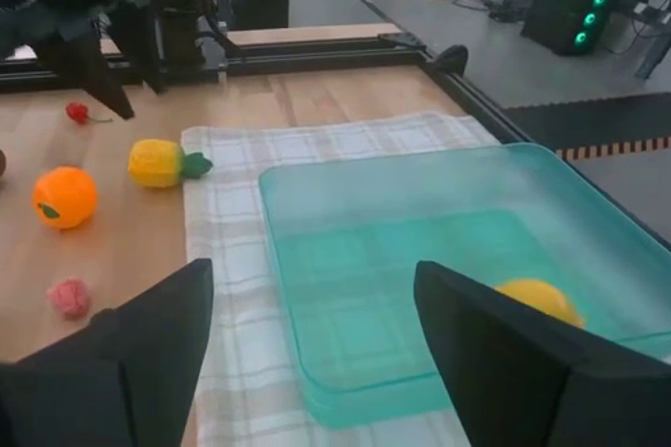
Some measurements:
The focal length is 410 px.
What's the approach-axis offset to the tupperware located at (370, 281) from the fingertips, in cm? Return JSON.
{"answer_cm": 20.7}

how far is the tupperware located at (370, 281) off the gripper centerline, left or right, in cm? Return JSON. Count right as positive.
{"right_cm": 6.5}

